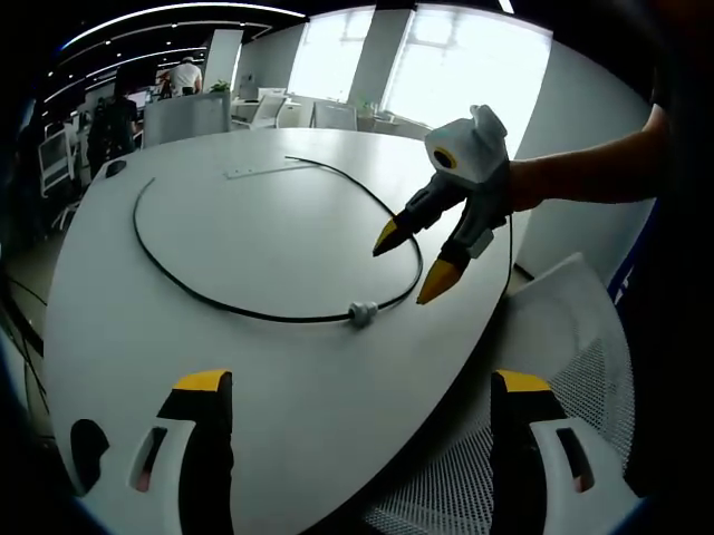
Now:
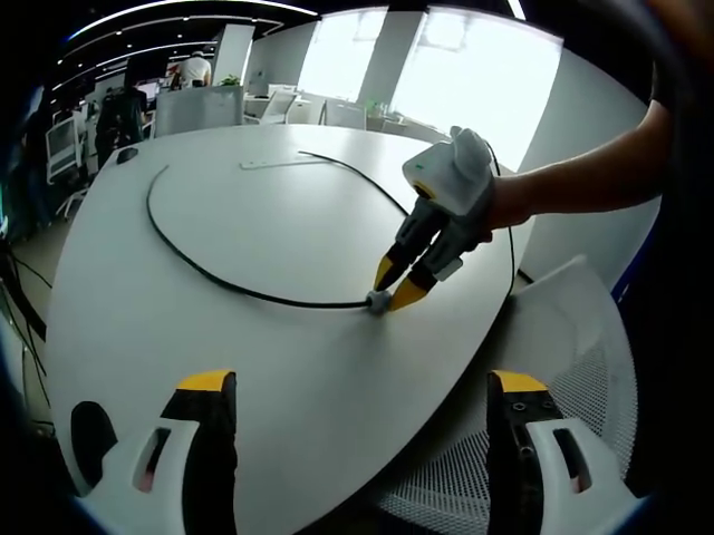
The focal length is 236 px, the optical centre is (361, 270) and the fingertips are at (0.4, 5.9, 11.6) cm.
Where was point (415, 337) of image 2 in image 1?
[402, 346]
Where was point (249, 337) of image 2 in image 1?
[233, 354]
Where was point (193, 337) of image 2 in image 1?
[180, 355]
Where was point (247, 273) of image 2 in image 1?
[230, 289]
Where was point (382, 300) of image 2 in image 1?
[364, 312]
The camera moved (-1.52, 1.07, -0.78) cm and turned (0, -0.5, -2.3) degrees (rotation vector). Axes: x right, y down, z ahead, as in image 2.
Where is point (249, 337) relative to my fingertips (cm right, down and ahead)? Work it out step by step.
Match in image 1: (233, 354)
Lens distortion: too large to triangulate
Depth ≈ 20.1 cm
Right of the camera ≈ -10.7 cm
Down from the camera ≈ 6.4 cm
Offset = (right, down, depth) - fingertips = (-10.7, 6.4, 20.1) - (0.4, 5.9, 11.6) = (-11.1, 0.5, 8.5) cm
Would closing now pinch that exact spot? no
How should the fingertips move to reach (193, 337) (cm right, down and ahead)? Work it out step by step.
Match in image 1: (180, 355)
Lens distortion: too large to triangulate
Depth ≈ 17.8 cm
Right of the camera ≈ -16.1 cm
Down from the camera ≈ 6.4 cm
Offset = (right, down, depth) - fingertips = (-16.1, 6.4, 17.8) - (0.4, 5.9, 11.6) = (-16.5, 0.5, 6.2) cm
Would closing now pinch that exact spot? no
